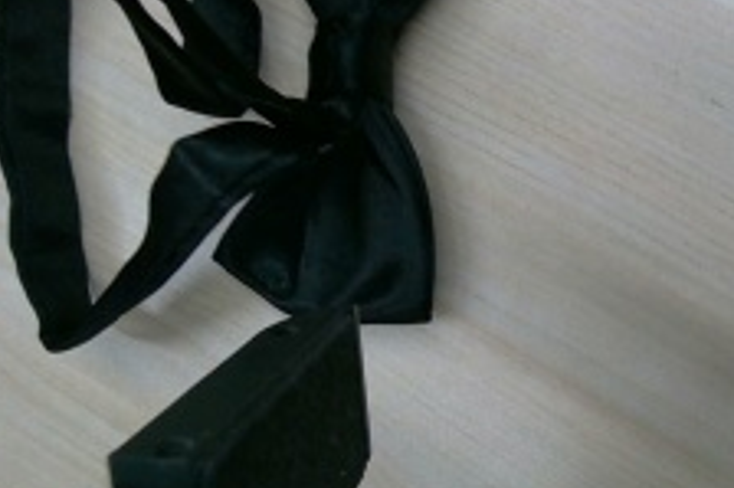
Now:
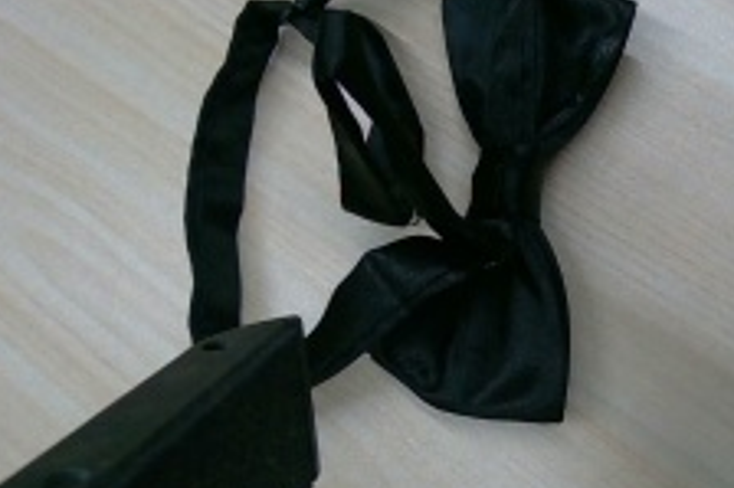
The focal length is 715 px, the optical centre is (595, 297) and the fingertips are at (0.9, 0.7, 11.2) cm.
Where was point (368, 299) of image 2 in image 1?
[186, 192]
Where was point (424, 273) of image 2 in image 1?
[244, 158]
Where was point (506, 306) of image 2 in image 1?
[358, 198]
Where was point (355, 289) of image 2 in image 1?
[171, 183]
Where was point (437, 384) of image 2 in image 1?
[291, 290]
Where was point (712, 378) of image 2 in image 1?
[597, 265]
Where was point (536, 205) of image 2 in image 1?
[387, 85]
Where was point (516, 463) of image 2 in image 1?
[388, 369]
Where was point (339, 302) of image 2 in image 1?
[157, 200]
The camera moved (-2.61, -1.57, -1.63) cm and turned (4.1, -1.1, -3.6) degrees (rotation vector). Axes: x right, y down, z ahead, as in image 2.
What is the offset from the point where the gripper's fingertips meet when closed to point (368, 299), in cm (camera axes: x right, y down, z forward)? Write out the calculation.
Match in image 1: (186, 192)
Lens distortion: small
Without the rotation = (186, 192) rotated by (-4.1, 1.1, 3.6) degrees = (213, 220)
Shift in x = 213 - 368 = -155 px
Pixels from centre = 213 - 595 = -382 px
Depth = (focal length * move right - pixels from centre * move ahead) / shift = (715 * (-2.61) - (-382) * (-1.63)) / (-155) = (-1866.15 - 622.66) / (-155) = -2488.81 / (-155) = 16.1 cm
Right of the camera = (x - centre x) * depth / focal length = (368 - 595) * 16.1 / 715 = -5.1 cm
Down from the camera = (y - centre y) * depth / focal length = (299 - 297) * 16.1 / 715 = 0.0 cm
From the fingertips = (right, down, depth) - fingertips = (-5.1, 0.0, 16.1) - (0.9, 0.7, 11.2) = (-6.0, -0.7, 4.9) cm
Is that point where the fingertips would close? no
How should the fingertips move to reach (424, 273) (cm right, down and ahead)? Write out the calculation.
Match in image 1: (244, 158)
Lens distortion: small
Without the rotation = (244, 158) rotated by (-4.1, 1.1, 3.6) degrees = (273, 191)
Shift in x = 273 - 424 = -151 px
Pixels from centre = 273 - 595 = -322 px
Depth = (focal length * move right - pixels from centre * move ahead) / shift = (715 * (-2.61) - (-322) * (-1.63)) / (-151) = (-1866.15 - 524.86) / (-151) = -2391.01 / (-151) = 15.8 cm
Right of the camera = (x - centre x) * depth / focal length = (424 - 595) * 15.8 / 715 = -3.8 cm
Down from the camera = (y - centre y) * depth / focal length = (273 - 297) * 15.8 / 715 = -0.5 cm
From the fingertips = (right, down, depth) - fingertips = (-3.8, -0.5, 15.8) - (0.9, 0.7, 11.2) = (-4.7, -1.2, 4.6) cm
Is that point where the fingertips would close? no
